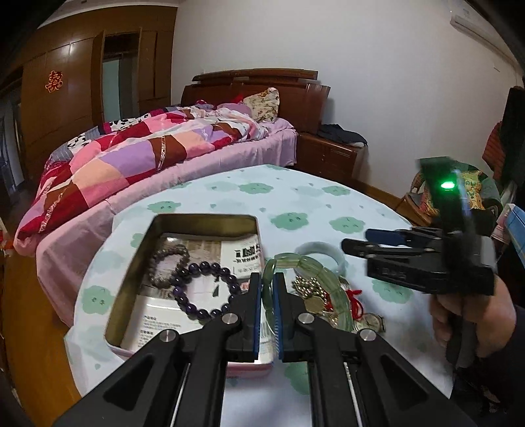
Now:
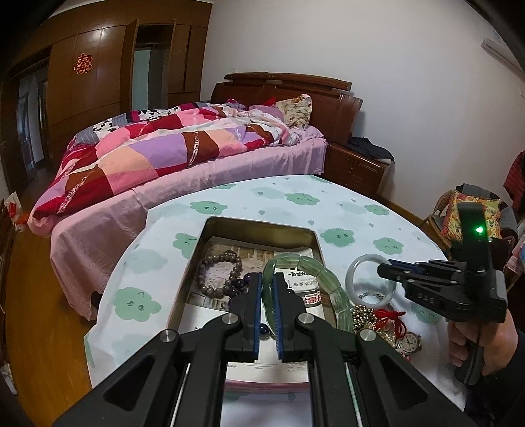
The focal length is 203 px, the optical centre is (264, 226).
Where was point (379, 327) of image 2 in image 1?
[328, 308]
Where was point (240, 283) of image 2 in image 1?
[184, 272]
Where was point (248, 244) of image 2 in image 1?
[197, 236]
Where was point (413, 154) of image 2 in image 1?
[386, 135]
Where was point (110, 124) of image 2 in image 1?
[83, 138]
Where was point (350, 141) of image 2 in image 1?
[320, 129]
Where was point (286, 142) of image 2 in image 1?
[254, 136]
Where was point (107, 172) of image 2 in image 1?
[80, 186]
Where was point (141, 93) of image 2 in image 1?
[113, 104]
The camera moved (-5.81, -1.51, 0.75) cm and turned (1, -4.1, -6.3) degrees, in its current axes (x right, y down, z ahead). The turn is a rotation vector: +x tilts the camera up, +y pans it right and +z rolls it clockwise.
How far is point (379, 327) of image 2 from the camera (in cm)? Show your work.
Same point in image 1: (328, 308)
Lens distortion: too large to triangulate
Depth: about 18.1 cm
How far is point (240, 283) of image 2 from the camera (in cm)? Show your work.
Same point in image 1: (184, 272)
Lens distortion: too large to triangulate
Depth: about 22.3 cm
